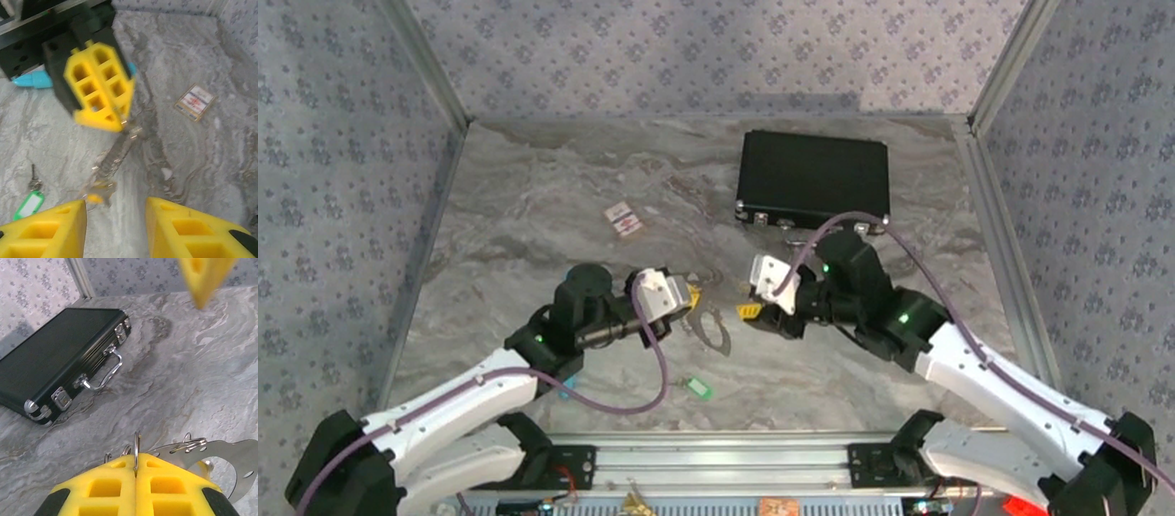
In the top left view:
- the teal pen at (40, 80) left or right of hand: left
